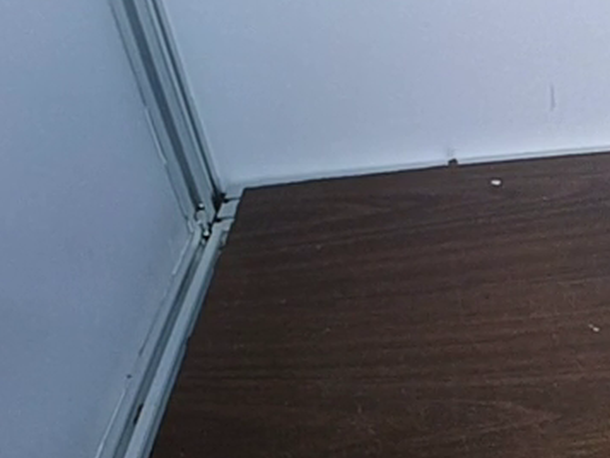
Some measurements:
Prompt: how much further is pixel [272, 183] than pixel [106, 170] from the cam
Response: 12.9 cm.

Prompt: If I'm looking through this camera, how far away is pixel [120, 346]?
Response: 35.9 cm.

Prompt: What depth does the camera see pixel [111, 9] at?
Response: 40.0 cm.

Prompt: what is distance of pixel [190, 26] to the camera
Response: 44.7 cm.

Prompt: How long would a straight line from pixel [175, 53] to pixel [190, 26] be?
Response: 2.7 cm.

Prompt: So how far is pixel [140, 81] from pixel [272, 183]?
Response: 14.6 cm.

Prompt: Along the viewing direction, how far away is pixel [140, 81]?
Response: 43.8 cm.

